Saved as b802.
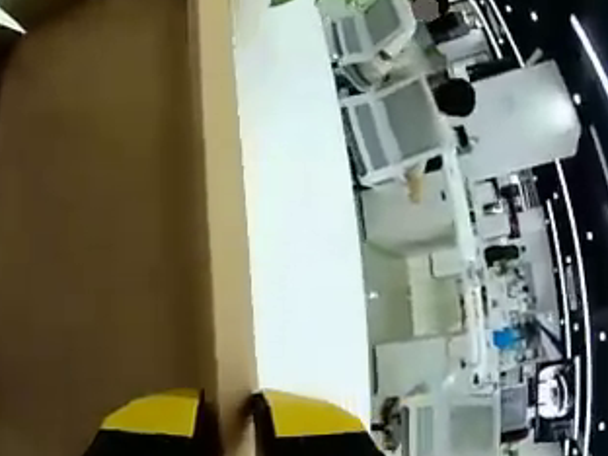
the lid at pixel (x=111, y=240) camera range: 147 mm
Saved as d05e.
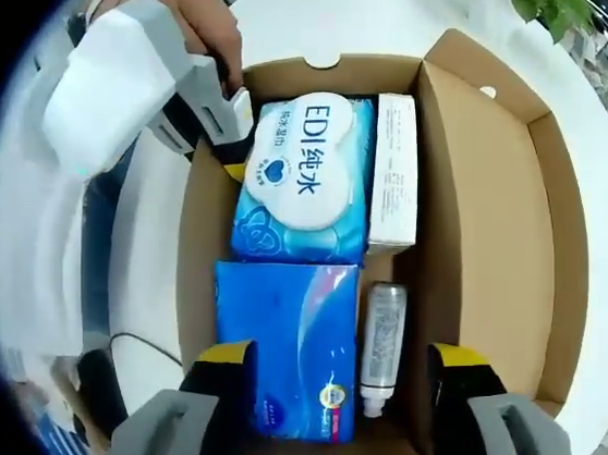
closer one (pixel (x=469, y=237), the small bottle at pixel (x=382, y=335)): pixel (x=469, y=237)
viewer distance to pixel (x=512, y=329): 92 mm
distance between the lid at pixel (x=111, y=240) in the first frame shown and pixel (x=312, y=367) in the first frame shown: 548 mm
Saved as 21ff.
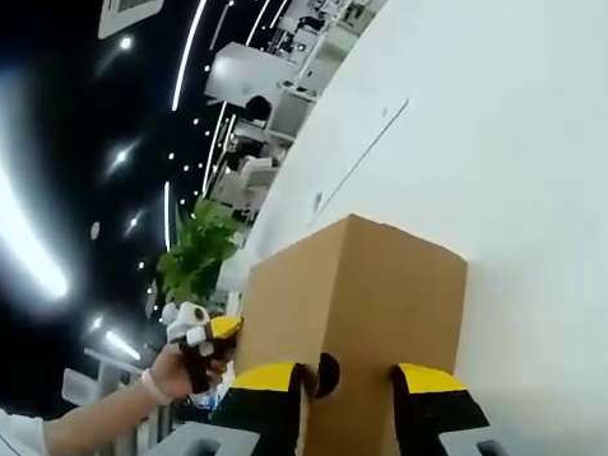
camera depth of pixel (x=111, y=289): 3925 mm
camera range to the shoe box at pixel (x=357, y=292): 112 mm
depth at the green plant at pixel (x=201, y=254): 756 mm
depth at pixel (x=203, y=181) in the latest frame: 6144 mm
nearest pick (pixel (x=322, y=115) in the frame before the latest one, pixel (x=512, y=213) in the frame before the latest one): pixel (x=512, y=213) in the frame before the latest one
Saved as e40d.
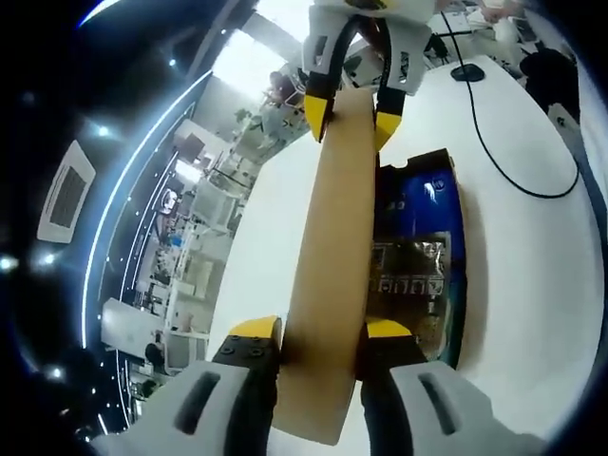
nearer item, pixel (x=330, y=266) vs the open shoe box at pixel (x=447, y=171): pixel (x=330, y=266)
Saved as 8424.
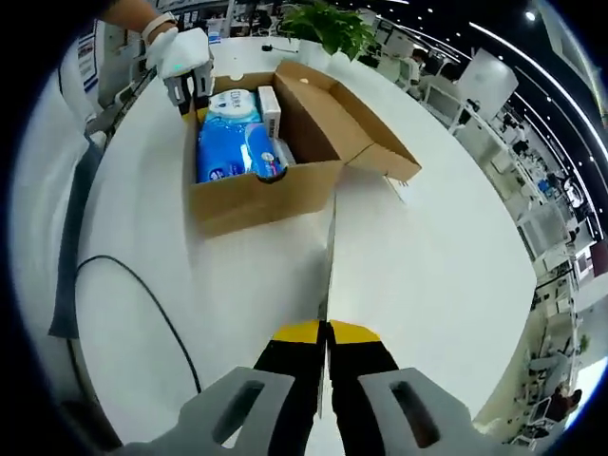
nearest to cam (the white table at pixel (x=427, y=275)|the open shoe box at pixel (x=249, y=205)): the open shoe box
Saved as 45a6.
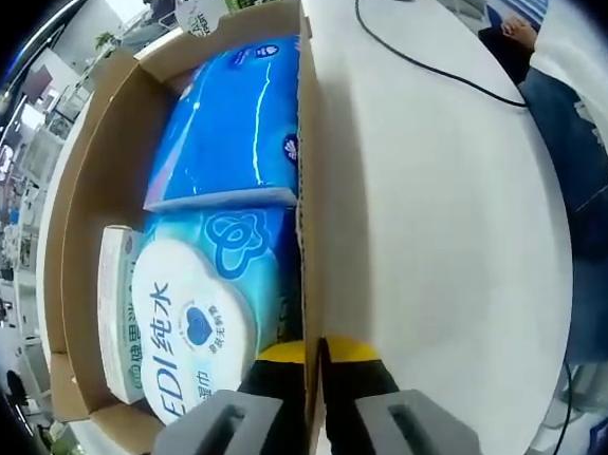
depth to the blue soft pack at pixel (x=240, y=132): 101 mm
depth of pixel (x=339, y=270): 135 mm
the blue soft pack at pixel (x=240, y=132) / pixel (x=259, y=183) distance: 31 mm
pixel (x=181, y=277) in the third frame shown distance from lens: 745 mm
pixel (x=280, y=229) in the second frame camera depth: 151 mm
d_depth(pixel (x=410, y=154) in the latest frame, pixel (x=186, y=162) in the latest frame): 40 mm
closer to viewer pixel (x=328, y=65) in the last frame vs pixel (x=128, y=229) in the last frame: pixel (x=128, y=229) in the last frame
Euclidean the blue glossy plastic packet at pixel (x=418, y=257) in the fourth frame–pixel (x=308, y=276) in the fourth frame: 172 mm
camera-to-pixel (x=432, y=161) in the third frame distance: 219 mm
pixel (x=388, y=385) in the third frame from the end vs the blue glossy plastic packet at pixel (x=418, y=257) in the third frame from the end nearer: pixel (x=388, y=385) in the third frame from the end
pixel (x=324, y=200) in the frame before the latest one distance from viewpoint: 252 mm
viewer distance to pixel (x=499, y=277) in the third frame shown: 125 mm
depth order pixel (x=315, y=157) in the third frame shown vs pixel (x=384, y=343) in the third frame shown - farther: pixel (x=315, y=157) in the third frame shown
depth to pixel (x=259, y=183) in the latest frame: 95 mm
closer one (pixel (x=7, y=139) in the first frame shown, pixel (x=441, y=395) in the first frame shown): pixel (x=7, y=139) in the first frame shown
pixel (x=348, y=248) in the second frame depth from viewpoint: 142 mm
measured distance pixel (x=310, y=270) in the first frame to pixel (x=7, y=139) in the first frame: 550 mm
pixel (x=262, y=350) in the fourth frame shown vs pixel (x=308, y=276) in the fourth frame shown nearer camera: pixel (x=262, y=350) in the fourth frame shown
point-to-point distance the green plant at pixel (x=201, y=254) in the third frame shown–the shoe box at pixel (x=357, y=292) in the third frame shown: 723 mm
